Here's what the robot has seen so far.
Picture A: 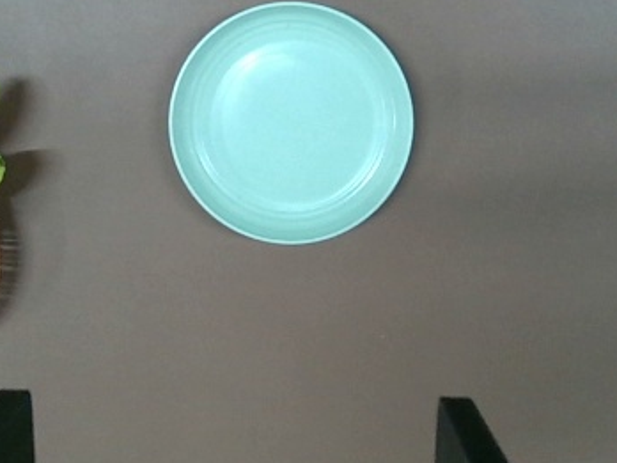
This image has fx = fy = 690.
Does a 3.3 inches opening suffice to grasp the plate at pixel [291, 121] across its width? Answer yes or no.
no
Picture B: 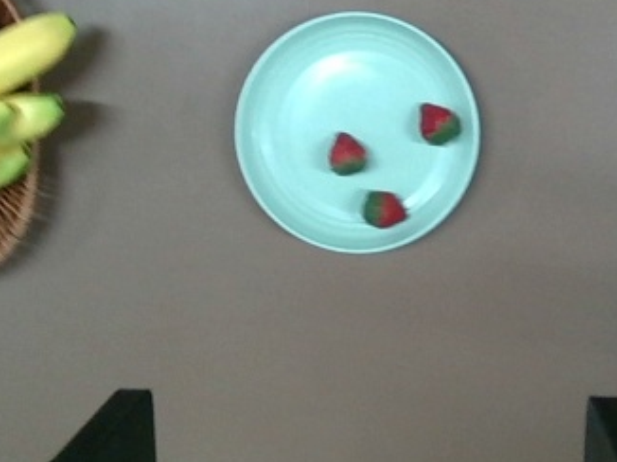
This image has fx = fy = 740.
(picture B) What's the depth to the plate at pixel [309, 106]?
24.3 inches
